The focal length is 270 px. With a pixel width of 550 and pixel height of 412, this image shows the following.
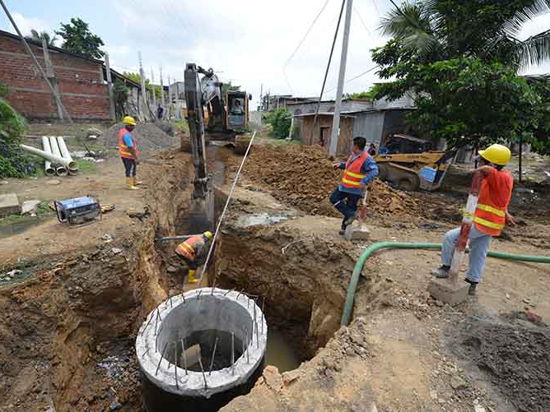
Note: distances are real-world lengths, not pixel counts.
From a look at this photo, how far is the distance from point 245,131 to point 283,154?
6.96ft

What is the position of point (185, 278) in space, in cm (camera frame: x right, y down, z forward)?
(-229, 185, 695)

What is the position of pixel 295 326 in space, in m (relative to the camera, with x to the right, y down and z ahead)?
(0.42, 2.43, 5.56)

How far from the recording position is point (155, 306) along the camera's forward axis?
16.8 ft

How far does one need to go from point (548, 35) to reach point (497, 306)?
10902 mm

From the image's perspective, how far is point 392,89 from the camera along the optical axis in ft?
36.3

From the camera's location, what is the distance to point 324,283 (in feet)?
15.3

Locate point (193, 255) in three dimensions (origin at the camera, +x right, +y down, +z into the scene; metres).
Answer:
(-1.47, 0.89, 4.87)

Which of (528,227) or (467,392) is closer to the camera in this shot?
(467,392)

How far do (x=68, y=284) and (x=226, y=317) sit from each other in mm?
2292

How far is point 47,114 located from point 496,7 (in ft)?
70.7

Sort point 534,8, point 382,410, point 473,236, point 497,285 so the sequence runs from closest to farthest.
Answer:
1. point 382,410
2. point 473,236
3. point 497,285
4. point 534,8

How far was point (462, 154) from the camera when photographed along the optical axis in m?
15.5

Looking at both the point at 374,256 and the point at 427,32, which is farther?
the point at 427,32

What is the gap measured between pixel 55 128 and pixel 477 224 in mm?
17837

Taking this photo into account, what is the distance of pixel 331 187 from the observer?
7.75 meters

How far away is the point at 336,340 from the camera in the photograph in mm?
2762

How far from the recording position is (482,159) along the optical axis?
114 inches

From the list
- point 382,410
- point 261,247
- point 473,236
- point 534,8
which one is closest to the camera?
point 382,410

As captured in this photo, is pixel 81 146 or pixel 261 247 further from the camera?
pixel 81 146

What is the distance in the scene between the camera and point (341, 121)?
1700 cm

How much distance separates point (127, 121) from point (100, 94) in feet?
47.6

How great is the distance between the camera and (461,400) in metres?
2.18
